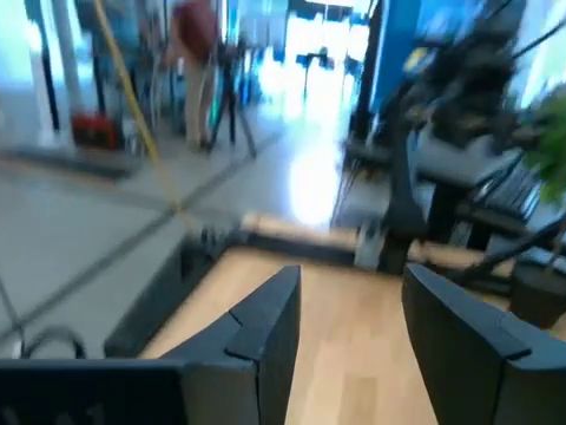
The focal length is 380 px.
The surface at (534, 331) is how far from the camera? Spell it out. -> Six centimetres.
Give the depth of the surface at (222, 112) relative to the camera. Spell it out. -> Four hundred thirty-six centimetres.
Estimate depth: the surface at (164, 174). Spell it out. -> Three hundred sixty-six centimetres.
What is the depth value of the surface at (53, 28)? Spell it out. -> Three hundred ninety-nine centimetres.
